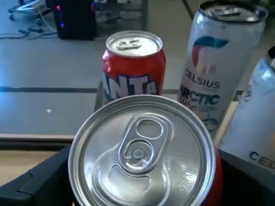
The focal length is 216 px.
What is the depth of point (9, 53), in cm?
263.7
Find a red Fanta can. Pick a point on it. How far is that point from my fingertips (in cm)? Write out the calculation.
Where the fingertips would meet: at (148, 156), depth ≈ 10.9 cm
Red Fanta can: at (133, 62), depth ≈ 19.5 cm
Ahead = object depth − fingertip depth = 19.5 − 10.9 = 8.6 cm
Right of the fingertips ≈ -0.5 cm
Down from the fingertips ≈ -6.9 cm
Straight-line distance = √(ahead² + right² + down²) = √(8.6² + (-0.5)² + (-6.9)²) = 11.0 cm
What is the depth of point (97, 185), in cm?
7.9
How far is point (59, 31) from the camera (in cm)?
292.4
